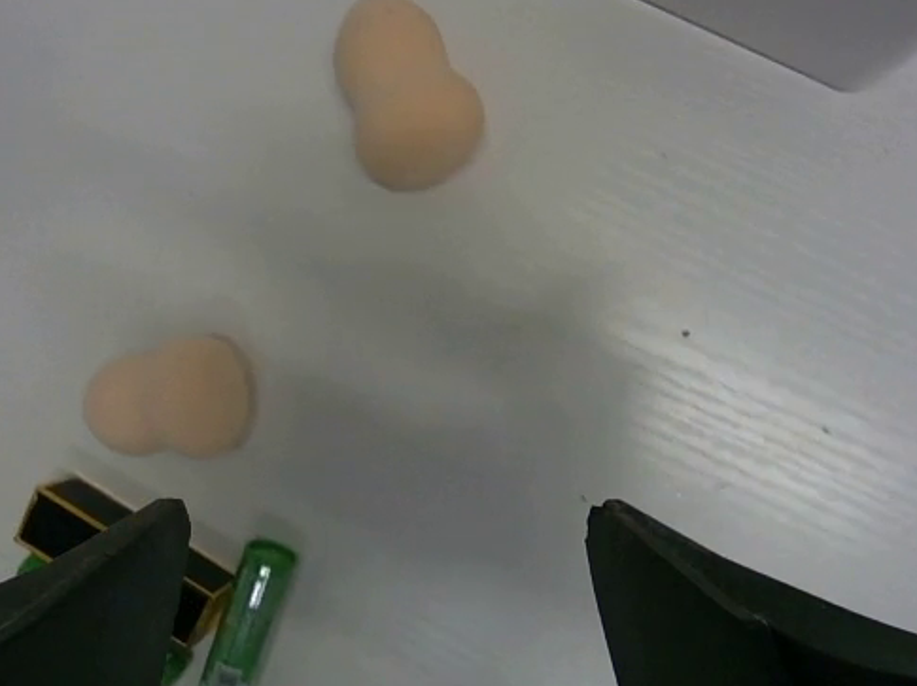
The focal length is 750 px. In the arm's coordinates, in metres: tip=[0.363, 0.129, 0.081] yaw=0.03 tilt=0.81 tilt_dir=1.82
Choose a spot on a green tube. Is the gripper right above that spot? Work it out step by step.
Green tube: pixel (265, 569)
Where the gripper would land: (455, 455)
Error right in the picture ≈ -0.062 m
Error up in the picture ≈ -0.037 m
Picture right, in the arm's axes = (cos(yaw), sin(yaw)) = (cos(0.03), sin(0.03)) = (1.000, 0.030)
Picture up, in the arm's axes = (-sin(yaw), cos(yaw)) = (-0.030, 1.000)
Move = error right × picture right + error up × picture up = -0.062 × (1.000, 0.030) + (-0.037) × (-0.030, 1.000) = (-0.061, -0.039) m
New position = tip + move = (0.363, 0.129) + (-0.061, -0.039) = (0.302, 0.090) m
Length of the move = √((-0.061)² + (-0.039)²) = 0.072 m
Lined up (within 0.02 m)? 0.072 ≥ 0.02, so no
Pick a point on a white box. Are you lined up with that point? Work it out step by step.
White box: pixel (842, 14)
Where the gripper would land: (455, 455)
Error right in the picture ≈ 0.100 m
Error up in the picture ≈ 0.115 m
Picture right, in the arm's axes = (cos(yaw), sin(yaw)) = (cos(0.03), sin(0.03)) = (1.000, 0.030)
Picture up, in the arm's axes = (-sin(yaw), cos(yaw)) = (-0.030, 1.000)
Move = error right × picture right + error up × picture up = 0.100 × (1.000, 0.030) + 0.115 × (-0.030, 1.000) = (0.097, 0.118) m
New position = tip + move = (0.363, 0.129) + (0.097, 0.118) = (0.460, 0.247) m
Length of the move = √(0.097² + 0.118²) = 0.153 m
Lined up (within 0.02 m)? 0.153 ≥ 0.02, so no
